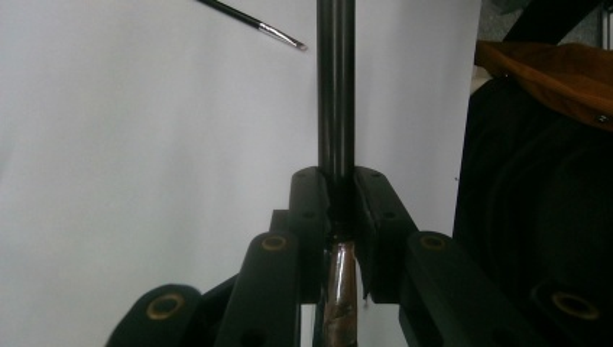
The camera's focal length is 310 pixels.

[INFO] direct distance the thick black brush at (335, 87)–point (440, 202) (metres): 0.16
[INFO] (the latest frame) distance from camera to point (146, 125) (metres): 0.21
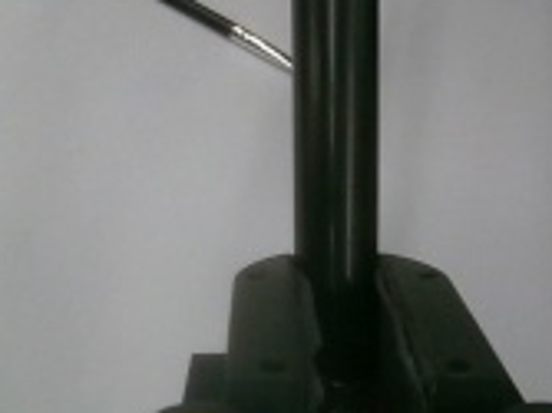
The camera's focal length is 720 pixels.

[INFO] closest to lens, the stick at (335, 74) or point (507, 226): stick at (335, 74)
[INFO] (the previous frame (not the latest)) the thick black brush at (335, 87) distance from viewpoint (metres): 0.08
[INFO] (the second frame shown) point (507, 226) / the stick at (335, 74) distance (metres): 0.18
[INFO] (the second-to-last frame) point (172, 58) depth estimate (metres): 0.22
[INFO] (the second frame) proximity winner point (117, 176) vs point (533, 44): point (117, 176)
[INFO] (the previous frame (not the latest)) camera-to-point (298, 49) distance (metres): 0.23
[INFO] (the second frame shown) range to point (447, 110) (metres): 0.27
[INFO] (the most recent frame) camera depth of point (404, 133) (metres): 0.27
